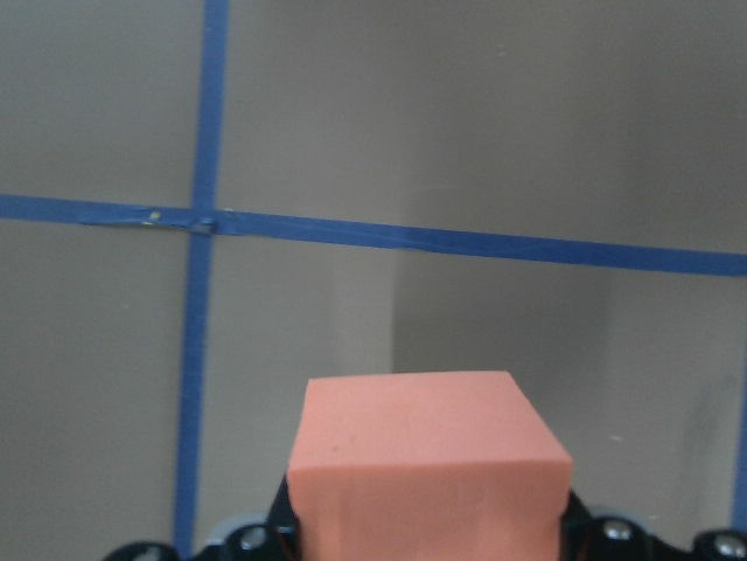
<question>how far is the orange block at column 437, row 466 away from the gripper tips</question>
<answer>1.9 inches.</answer>
